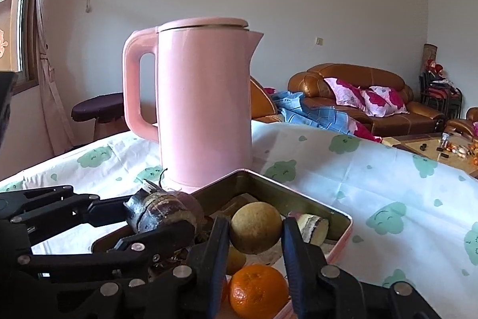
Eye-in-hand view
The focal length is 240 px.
Operator: Would a 0.04 meters slot accommodate the small round brown fruit near (x=255, y=226) widthwise?
[1] Yes
[2] No
Robot: 1
Operator: What distance separates the small round brown fruit near (x=255, y=226) from the pink kettle near (x=202, y=57)?
[1] 0.340 meters
[2] 0.220 meters
Robot: 2
Operator: How far into the scene is the pink kettle, counting from the camera?
[1] 0.259 meters
[2] 0.564 meters
Robot: 1
Operator: Need depth of the small round brown fruit near (x=255, y=226) from the camera.
[1] 0.111 meters
[2] 0.068 meters
Robot: 1
